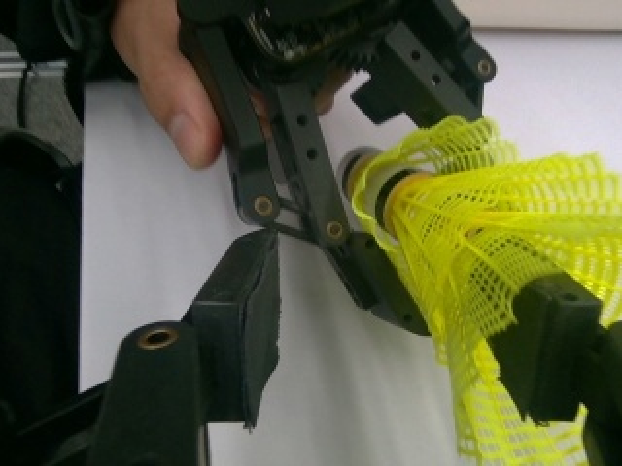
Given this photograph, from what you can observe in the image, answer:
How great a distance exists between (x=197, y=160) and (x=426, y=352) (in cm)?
12.0

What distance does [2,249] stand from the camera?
0.26 meters

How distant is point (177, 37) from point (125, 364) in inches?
3.88

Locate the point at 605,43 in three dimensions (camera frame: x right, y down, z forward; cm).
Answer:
(21.9, -14.1, 29.7)

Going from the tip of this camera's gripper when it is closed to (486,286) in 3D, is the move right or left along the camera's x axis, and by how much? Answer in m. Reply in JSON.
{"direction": "right", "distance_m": 0.019}

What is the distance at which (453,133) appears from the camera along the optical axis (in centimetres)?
12.0

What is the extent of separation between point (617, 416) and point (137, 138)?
21.5 cm

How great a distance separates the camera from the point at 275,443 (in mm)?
155

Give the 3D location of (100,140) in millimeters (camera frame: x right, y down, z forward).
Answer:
(-101, -45, 210)

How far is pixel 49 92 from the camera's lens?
43.69 inches

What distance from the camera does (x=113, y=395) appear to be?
57 mm

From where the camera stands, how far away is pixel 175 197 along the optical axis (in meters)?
0.20

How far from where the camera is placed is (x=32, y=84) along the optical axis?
111.5 cm

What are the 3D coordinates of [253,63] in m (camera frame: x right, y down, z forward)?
(-0.016, -0.049, 0.124)

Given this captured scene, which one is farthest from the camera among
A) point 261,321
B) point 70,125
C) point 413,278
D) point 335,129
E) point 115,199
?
point 70,125

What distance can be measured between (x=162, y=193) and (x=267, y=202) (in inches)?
3.71

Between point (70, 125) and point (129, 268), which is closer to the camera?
point (129, 268)

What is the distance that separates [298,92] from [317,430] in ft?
0.40

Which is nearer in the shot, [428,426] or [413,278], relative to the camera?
[413,278]

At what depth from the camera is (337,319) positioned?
0.589ft

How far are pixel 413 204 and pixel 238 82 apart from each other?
0.06 m

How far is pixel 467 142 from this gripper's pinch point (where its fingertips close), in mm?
46

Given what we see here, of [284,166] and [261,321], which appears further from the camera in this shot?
[284,166]

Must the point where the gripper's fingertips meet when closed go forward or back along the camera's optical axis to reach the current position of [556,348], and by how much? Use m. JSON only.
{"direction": "back", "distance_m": 0.044}

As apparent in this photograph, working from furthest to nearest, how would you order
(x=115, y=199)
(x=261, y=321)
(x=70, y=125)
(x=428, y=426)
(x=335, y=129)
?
1. (x=70, y=125)
2. (x=335, y=129)
3. (x=115, y=199)
4. (x=428, y=426)
5. (x=261, y=321)

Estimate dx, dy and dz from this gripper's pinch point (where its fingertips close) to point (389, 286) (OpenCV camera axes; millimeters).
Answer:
(8, 8, 21)

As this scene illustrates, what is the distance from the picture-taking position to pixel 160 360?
63 millimetres
